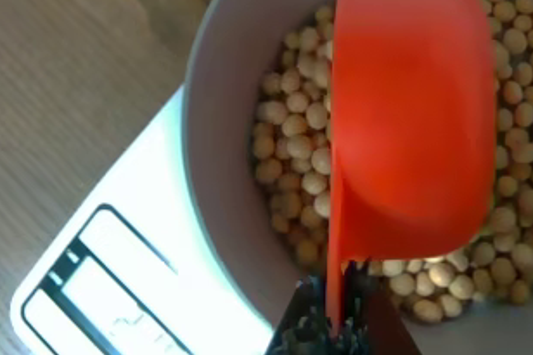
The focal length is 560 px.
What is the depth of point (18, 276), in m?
0.217
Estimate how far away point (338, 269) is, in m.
0.091
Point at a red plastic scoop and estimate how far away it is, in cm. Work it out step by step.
Pixel: (414, 111)
Edge pixels: (332, 148), (491, 152)
Span in pixels = sqrt((491 - 332)**2 + (152 - 148)**2) = 159 px
Physical span ~ 2.8 cm
Distance from the camera = focal length * physical span / span in pixels = 560 * 2.8 / 159 = 9.9 cm
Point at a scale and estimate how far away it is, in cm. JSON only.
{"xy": [137, 321], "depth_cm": 18.9}
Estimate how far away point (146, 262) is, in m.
0.188
